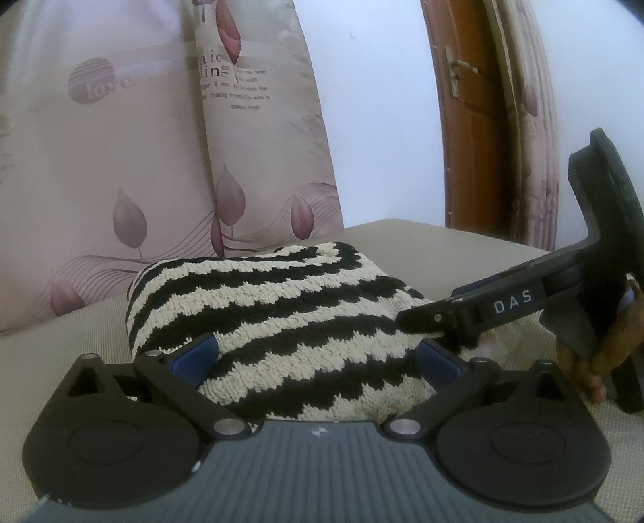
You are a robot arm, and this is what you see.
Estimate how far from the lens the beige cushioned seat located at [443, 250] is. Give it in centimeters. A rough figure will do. Somewhere near 43 cm.
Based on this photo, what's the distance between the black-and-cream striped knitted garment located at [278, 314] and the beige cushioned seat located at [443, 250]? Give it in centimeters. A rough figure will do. Just about 33 cm.
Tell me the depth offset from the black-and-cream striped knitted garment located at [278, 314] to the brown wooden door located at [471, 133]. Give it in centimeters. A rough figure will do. The brown wooden door located at [471, 133] is farther by 62 cm.
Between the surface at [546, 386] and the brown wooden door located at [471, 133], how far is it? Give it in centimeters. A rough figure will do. Approximately 98 cm.
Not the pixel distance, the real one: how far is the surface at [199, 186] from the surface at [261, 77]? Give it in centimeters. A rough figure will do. ~21 cm
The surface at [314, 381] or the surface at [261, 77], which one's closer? The surface at [314, 381] is closer.
